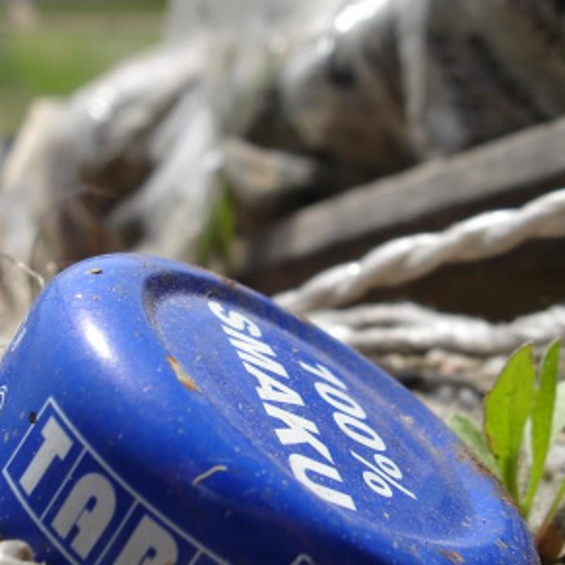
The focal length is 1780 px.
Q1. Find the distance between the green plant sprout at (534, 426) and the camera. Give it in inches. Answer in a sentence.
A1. The distance from the camera to the green plant sprout at (534, 426) is 5.5 in.

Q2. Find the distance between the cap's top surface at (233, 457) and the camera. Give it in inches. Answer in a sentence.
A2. The distance from the camera to the cap's top surface at (233, 457) is 4.5 in.

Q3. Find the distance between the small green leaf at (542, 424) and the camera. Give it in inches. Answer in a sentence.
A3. The distance from the camera to the small green leaf at (542, 424) is 5.5 in.

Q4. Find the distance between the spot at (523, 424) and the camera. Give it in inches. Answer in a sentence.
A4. The distance from the camera to the spot at (523, 424) is 5.5 in.

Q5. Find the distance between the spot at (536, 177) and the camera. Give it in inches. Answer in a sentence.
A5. The distance from the camera to the spot at (536, 177) is 7.7 in.

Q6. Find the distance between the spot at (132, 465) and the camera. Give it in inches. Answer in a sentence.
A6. The distance from the camera to the spot at (132, 465) is 4.5 in.

